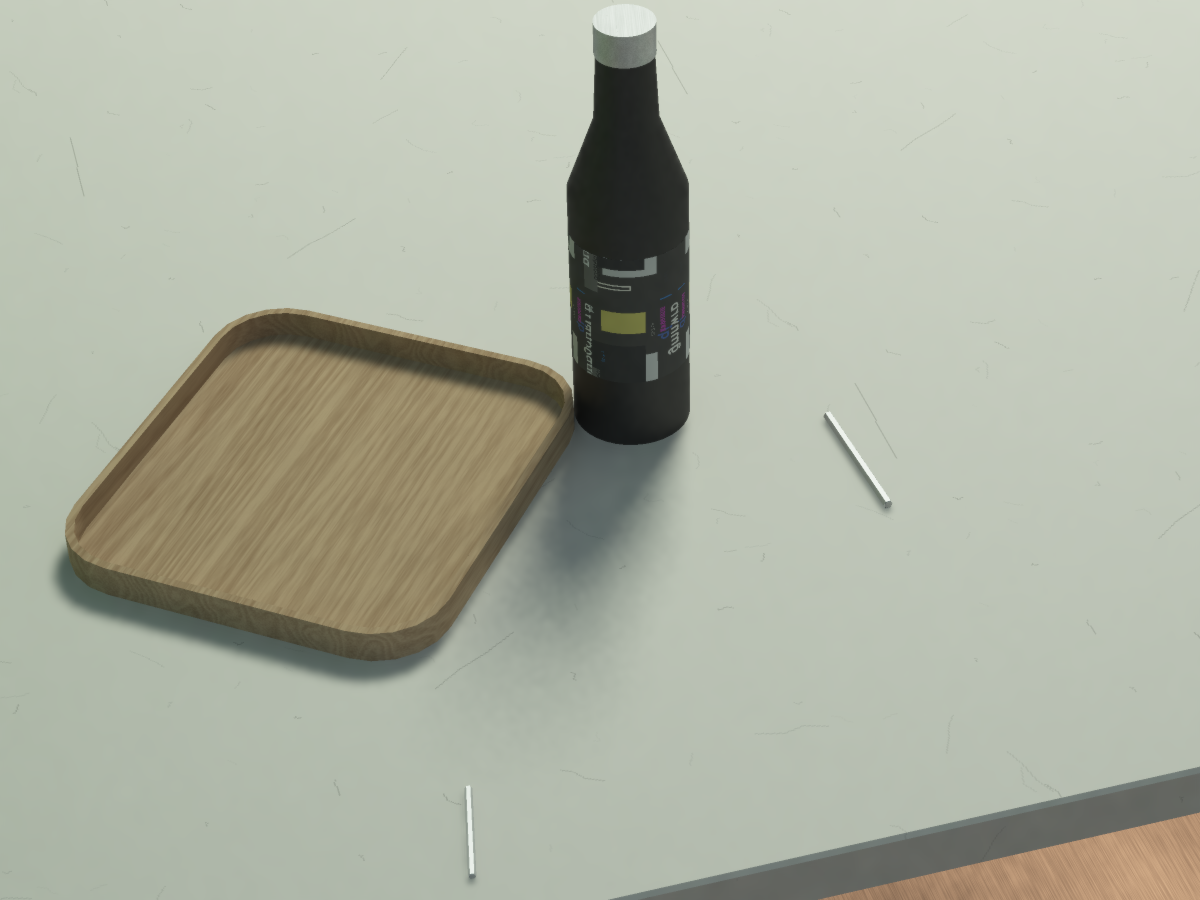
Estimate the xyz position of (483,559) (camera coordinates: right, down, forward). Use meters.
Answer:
(-0.056, 0.053, 1.409)

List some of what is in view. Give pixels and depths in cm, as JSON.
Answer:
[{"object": "tray", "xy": [324, 483], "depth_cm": 146.7}, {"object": "bottle", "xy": [628, 247], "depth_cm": 141.3}]

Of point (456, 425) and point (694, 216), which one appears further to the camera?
point (694, 216)

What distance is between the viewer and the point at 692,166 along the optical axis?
5.541 ft

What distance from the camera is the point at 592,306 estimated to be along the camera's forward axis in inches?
56.81

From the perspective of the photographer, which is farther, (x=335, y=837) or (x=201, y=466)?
(x=201, y=466)

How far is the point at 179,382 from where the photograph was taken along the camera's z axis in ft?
4.958

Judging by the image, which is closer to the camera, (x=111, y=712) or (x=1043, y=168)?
(x=111, y=712)

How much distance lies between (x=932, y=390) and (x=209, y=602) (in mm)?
396

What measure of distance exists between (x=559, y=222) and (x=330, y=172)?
14.4 centimetres

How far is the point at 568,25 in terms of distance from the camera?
1.815 meters

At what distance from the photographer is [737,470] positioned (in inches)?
57.97

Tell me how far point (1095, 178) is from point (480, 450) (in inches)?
16.54

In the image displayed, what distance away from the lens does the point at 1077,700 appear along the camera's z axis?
4.389 feet

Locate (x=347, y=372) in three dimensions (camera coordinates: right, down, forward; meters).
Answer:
(-0.133, -0.041, 1.538)

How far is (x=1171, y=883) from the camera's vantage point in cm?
222.4

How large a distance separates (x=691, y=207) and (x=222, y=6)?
0.373 m

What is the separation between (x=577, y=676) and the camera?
135.8 centimetres
